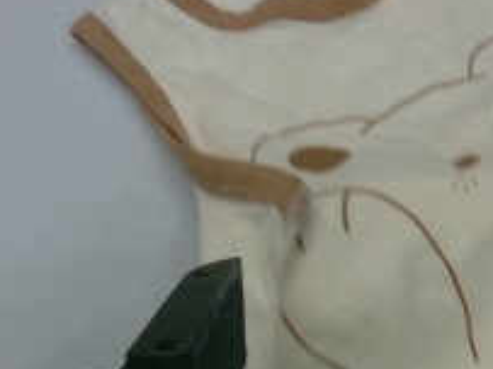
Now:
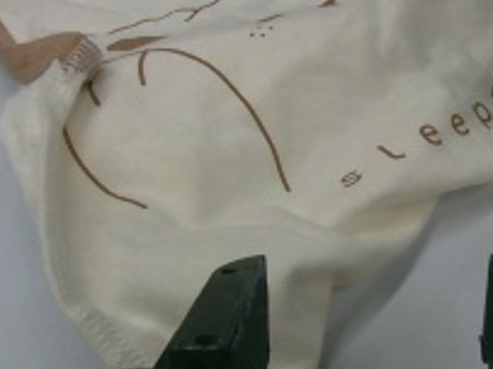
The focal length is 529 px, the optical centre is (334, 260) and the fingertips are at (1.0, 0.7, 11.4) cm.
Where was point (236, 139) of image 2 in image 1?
[432, 301]
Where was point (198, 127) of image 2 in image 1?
[397, 286]
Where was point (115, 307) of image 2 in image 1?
out of view
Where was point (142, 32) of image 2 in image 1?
[316, 140]
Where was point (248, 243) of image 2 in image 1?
out of view
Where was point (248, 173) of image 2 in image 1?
[442, 339]
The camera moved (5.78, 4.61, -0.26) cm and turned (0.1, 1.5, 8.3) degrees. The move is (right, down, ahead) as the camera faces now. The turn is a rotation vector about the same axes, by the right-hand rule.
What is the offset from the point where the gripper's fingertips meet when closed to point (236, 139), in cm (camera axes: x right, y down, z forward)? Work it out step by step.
Match in image 1: (432, 301)
Lens distortion: small
Without the rotation = (432, 301) rotated by (-0.1, -1.5, -8.3) degrees = (423, 288)
Shift in x = 423 - 236 = 187 px
Pixels from centre = 423 - 334 = 89 px
Depth = (focal length * move right - pixels from centre * move ahead) / shift = (529 * 5.78 - 89 * (-0.26)) / 187 = (3057.62 - (-23.14)) / 187 = 3080.76 / 187 = 16.5 cm
Right of the camera = (x - centre x) * depth / focal length = (236 - 334) * 16.5 / 529 = -3.1 cm
Down from the camera = (y - centre y) * depth / focal length = (139 - 260) * 16.5 / 529 = -3.8 cm
Offset = (right, down, depth) - fingertips = (-3.1, -3.8, 16.5) - (1.0, 0.7, 11.4) = (-4.1, -4.5, 5.1) cm
Would closing now pinch that exact spot? no
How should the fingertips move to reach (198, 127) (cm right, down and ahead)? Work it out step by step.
Match in image 1: (397, 286)
Lens distortion: small
Without the rotation = (397, 286) rotated by (-0.1, -1.5, -8.3) degrees = (386, 279)
Shift in x = 386 - 198 = 188 px
Pixels from centre = 386 - 334 = 52 px
Depth = (focal length * move right - pixels from centre * move ahead) / shift = (529 * 5.78 - 52 * (-0.26)) / 188 = (3057.62 - (-13.52)) / 188 = 3071.14 / 188 = 16.3 cm
Right of the camera = (x - centre x) * depth / focal length = (198 - 334) * 16.3 / 529 = -4.2 cm
Down from the camera = (y - centre y) * depth / focal length = (127 - 260) * 16.3 / 529 = -4.1 cm
Offset = (right, down, depth) - fingertips = (-4.2, -4.1, 16.3) - (1.0, 0.7, 11.4) = (-5.2, -4.8, 4.9) cm
Would closing now pinch that exact spot? no
